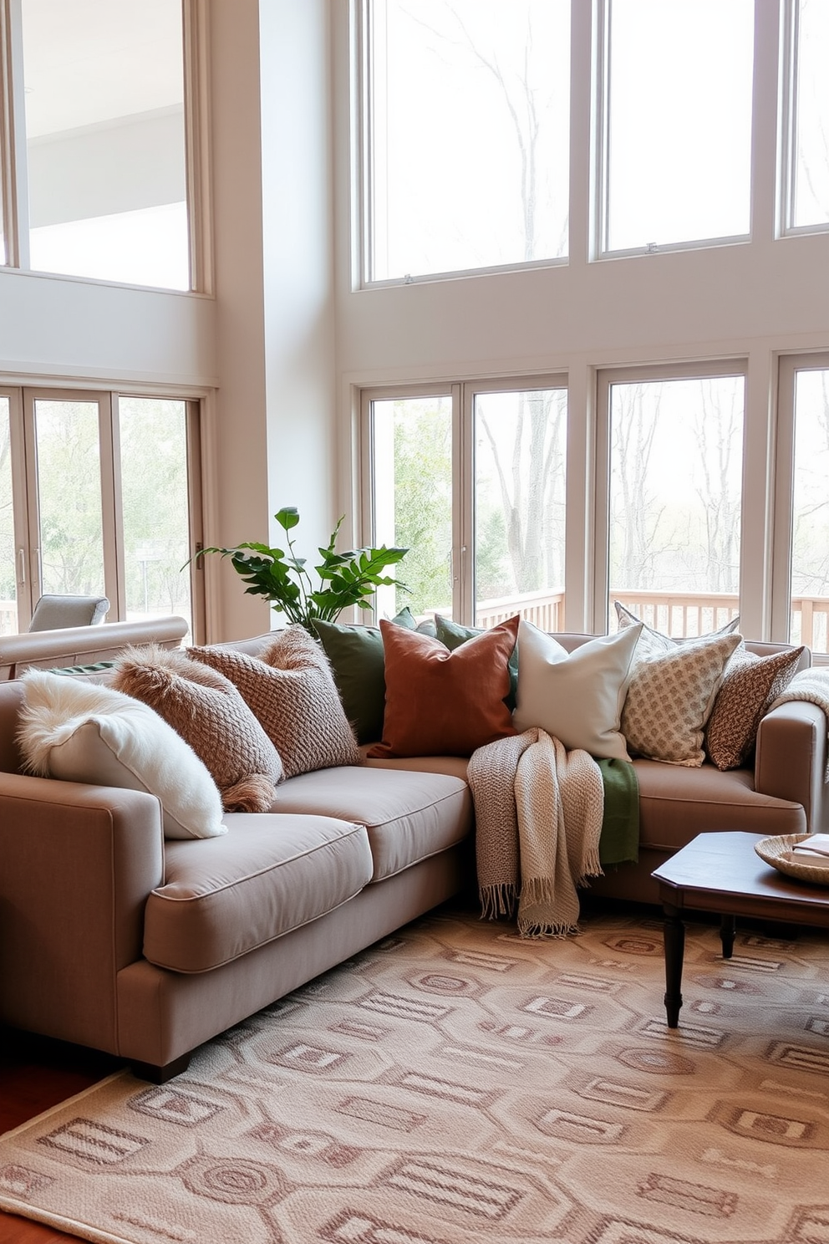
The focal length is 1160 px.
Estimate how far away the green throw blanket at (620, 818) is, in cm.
363.7
